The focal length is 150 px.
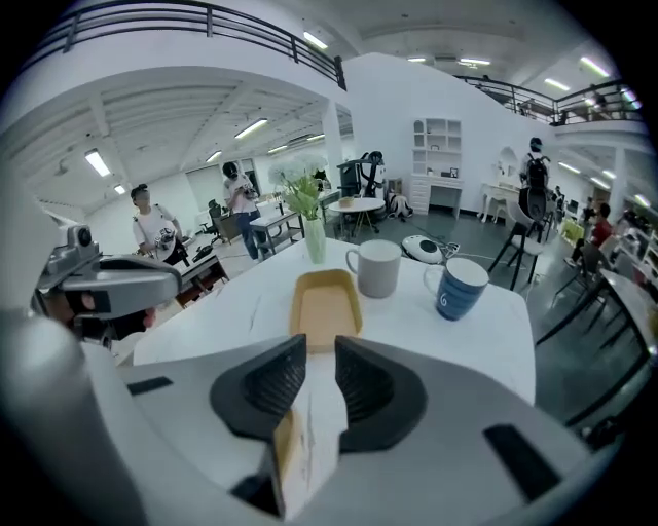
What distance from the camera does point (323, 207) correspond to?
286.4cm

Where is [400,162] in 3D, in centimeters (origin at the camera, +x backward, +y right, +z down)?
(-262.5, 163.6, -203.8)

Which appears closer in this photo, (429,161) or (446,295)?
(446,295)

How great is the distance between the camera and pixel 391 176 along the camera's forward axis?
2.85 meters

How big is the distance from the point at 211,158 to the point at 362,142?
4409 mm

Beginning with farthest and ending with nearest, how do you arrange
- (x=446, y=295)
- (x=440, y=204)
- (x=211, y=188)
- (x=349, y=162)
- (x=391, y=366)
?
(x=211, y=188) → (x=440, y=204) → (x=349, y=162) → (x=446, y=295) → (x=391, y=366)

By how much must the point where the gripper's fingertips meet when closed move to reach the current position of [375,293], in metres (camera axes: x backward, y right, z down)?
(-0.187, 0.117, 0.007)

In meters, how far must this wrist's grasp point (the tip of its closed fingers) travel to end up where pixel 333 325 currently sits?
0.17

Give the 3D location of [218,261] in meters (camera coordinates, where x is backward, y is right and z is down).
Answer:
(-1.426, -1.038, -0.015)

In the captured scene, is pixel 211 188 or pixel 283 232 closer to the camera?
pixel 283 232

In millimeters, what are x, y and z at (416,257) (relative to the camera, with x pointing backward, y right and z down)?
(-1332, 921, -53)

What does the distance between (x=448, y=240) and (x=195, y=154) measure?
6.07 m

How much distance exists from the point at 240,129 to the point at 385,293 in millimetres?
4565

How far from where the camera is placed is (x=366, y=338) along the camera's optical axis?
0.23 m

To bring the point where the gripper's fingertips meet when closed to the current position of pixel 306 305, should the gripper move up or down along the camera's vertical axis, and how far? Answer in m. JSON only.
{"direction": "down", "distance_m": 0.035}

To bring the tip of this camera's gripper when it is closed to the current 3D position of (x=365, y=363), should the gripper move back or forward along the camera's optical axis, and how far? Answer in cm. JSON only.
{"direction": "back", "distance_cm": 3.4}

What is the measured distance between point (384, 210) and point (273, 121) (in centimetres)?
336.0

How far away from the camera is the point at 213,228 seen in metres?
3.60

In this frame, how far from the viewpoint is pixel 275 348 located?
84 millimetres

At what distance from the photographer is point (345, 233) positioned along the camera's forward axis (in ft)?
7.64

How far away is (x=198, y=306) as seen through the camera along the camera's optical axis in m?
0.35

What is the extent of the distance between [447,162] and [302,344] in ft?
12.59

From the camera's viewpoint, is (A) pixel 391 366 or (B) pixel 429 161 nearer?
(A) pixel 391 366

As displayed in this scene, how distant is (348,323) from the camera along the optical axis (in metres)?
0.26

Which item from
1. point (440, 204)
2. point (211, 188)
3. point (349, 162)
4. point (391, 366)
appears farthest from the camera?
point (211, 188)

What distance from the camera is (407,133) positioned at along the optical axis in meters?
2.25

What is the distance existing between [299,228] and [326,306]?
239.0 cm
